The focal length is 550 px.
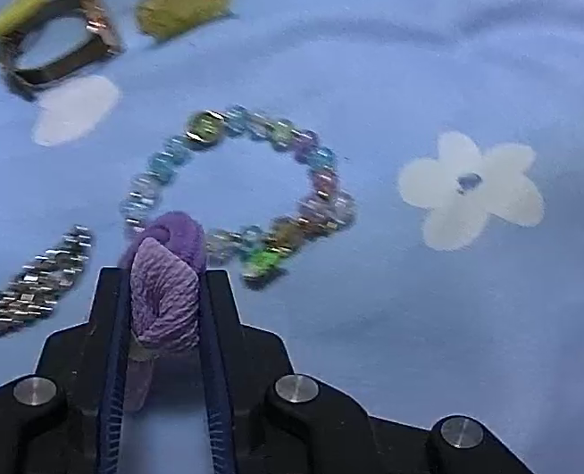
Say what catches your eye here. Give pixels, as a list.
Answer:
- purple bow hair tie [168,278]
- clear bead bracelet [316,174]

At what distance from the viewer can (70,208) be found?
174 millimetres

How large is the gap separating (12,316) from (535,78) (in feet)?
0.620

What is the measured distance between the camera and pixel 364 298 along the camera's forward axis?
144 millimetres

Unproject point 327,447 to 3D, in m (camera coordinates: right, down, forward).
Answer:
(0.006, 0.030, 0.074)

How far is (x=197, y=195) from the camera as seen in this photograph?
170 mm

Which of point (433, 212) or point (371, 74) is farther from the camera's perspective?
point (371, 74)

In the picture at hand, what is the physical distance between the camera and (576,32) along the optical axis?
180 mm

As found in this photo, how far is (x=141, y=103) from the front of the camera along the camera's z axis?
19.4 cm

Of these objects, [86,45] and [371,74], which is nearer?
[371,74]

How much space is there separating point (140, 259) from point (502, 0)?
0.560 feet

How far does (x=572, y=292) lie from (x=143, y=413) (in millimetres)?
116

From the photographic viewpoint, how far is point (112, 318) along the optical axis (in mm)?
99

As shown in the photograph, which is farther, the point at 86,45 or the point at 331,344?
the point at 86,45

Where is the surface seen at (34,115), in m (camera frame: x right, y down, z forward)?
(-0.102, -0.047, 0.199)

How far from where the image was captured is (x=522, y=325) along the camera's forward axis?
0.132 meters

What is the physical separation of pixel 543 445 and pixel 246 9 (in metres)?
0.192

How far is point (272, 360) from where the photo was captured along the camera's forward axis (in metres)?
0.095
